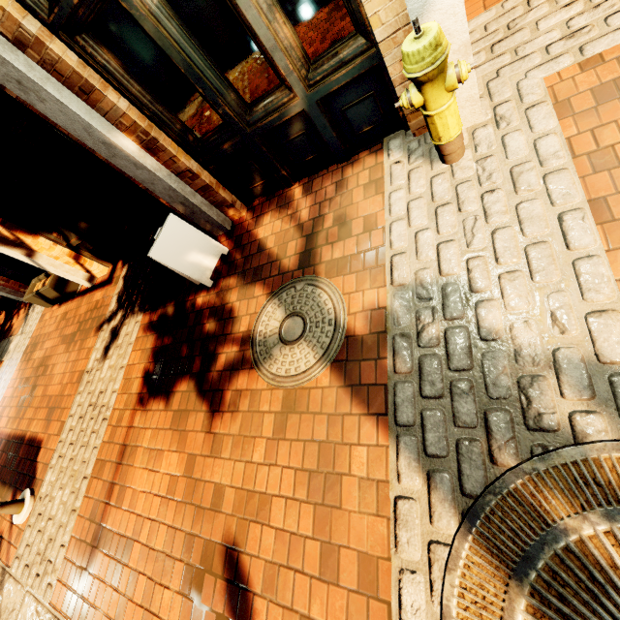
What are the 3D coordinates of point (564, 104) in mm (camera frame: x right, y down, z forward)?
(1841, -1490, 2244)

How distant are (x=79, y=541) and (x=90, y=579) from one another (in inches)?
20.0

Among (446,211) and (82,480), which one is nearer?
(446,211)

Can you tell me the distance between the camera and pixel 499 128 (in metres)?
2.43

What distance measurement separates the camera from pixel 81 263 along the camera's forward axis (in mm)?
5871

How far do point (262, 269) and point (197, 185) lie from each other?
132 centimetres

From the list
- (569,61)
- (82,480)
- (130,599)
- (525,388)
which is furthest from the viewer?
(82,480)

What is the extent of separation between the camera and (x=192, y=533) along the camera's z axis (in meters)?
2.62

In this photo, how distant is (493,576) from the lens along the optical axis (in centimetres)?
149

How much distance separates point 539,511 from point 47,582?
4.84 m

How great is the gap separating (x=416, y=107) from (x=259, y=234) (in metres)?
2.13

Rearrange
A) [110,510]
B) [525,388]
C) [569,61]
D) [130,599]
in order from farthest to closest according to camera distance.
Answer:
1. [110,510]
2. [130,599]
3. [569,61]
4. [525,388]

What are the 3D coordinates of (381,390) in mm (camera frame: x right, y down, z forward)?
(499, 567, 2172)

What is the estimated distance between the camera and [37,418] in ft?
17.5

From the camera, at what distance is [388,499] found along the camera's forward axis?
189 cm

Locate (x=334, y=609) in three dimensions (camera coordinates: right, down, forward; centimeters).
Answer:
(15, 177, 183)

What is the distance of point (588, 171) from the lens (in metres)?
1.97

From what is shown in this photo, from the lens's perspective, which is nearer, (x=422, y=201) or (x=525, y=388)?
(x=525, y=388)

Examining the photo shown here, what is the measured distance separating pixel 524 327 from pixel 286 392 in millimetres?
1770

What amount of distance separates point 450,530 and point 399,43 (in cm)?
316

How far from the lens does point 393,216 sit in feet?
8.78

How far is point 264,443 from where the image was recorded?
2545 millimetres

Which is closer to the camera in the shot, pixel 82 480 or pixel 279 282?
pixel 279 282
